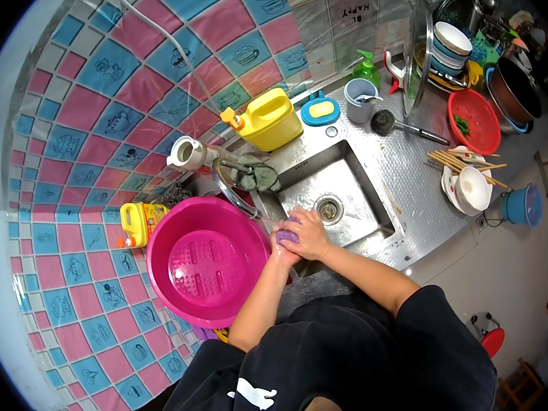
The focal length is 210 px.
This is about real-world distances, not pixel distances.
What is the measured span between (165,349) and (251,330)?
0.42 m

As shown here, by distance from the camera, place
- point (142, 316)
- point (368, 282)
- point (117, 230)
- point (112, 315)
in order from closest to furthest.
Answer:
point (368, 282)
point (112, 315)
point (142, 316)
point (117, 230)

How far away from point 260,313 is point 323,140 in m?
0.49

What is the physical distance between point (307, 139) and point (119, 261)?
0.74 m

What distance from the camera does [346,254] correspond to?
18.00 inches

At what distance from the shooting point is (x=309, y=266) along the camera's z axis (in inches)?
27.93

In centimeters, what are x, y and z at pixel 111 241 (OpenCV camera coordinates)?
(-56.1, 12.2, 55.7)

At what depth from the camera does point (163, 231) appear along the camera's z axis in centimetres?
59.9

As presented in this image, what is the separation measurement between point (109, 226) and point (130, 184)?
0.636ft

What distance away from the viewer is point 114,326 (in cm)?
40.2

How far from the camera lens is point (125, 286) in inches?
20.58

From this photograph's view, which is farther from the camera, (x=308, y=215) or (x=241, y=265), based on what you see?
(x=241, y=265)

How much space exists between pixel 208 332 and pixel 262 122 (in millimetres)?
751

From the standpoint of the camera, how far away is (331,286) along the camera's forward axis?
57.6 centimetres

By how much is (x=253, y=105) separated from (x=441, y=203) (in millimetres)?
591

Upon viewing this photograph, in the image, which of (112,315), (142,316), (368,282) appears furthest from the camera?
(142,316)

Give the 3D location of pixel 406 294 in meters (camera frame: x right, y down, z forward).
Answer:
(0.242, 0.164, 0.304)

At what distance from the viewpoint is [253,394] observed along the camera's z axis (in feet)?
0.58

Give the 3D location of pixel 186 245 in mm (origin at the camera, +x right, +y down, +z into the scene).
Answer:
(-341, 152, 755)

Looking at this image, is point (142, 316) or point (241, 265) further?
point (241, 265)

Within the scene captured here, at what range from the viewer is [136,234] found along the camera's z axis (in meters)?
0.59

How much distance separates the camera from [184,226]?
72.7cm

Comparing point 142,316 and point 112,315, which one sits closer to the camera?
point 112,315
